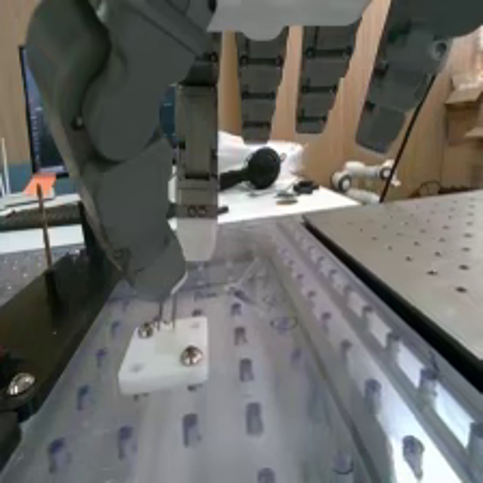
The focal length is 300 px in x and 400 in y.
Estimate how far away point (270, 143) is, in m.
1.123
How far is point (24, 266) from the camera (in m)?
0.298
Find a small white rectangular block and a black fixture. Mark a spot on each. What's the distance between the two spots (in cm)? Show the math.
Small white rectangular block: pixel (141, 371), depth ≈ 13.2 cm
Black fixture: pixel (80, 313), depth ≈ 18.3 cm
Gap in the image plane ≈ 5.6 cm
Depth gap = 18.3 − 13.2 = 5.1 cm
Straight-line distance = √(gap in the image plane² + depth gap²) = √(5.6² + 5.1²) = 7.6 cm
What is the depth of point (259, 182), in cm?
94.8
